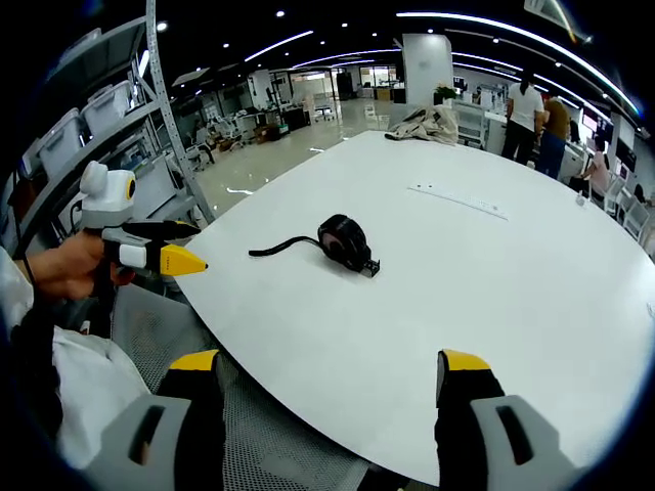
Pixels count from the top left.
Depth to the surface at (506, 162), please.
Answer: 68.0 cm
Determine whether the tape measure is positioned at a distance of less than 17 cm from the camera. Yes or no?
Answer: no
As seen in the photo, which lies farther from the camera: the surface at (504, 345) or the surface at (482, 253)?
Answer: the surface at (482, 253)
